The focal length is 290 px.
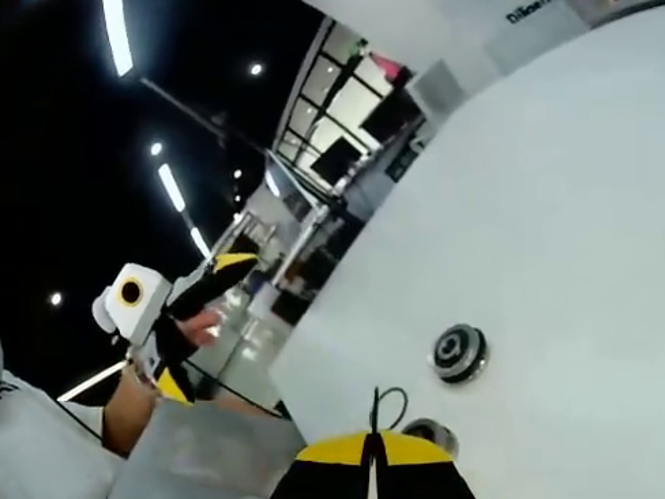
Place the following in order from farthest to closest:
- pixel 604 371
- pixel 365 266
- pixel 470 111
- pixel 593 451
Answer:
pixel 470 111 → pixel 365 266 → pixel 604 371 → pixel 593 451

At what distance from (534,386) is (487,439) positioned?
42mm

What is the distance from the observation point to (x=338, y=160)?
2.900 m

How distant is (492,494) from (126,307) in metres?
0.335

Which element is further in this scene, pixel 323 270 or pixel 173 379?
pixel 323 270

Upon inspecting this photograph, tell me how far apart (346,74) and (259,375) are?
14.289 ft

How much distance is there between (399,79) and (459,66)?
0.750 meters

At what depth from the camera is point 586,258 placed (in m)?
0.140

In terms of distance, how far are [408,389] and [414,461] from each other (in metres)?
0.158

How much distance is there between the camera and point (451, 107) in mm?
1540

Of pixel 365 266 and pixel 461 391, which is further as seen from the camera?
pixel 365 266

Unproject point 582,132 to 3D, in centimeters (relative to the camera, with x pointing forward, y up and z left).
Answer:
(21.9, 15.2, -27.8)

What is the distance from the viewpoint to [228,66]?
8.715 ft

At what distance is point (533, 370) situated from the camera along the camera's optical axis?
0.418 feet

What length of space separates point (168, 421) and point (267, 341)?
13.911ft

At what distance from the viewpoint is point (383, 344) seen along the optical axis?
0.970 feet

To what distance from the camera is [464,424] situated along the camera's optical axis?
0.142 meters

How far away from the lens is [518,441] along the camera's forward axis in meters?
0.103

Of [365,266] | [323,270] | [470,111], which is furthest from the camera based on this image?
[323,270]

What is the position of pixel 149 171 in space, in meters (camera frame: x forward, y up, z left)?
(2.761, 0.964, 2.133)

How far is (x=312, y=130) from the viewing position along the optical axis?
4.347m

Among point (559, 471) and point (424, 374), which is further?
point (424, 374)

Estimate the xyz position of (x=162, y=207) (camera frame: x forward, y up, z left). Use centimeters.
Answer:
(347.9, 64.2, 236.1)
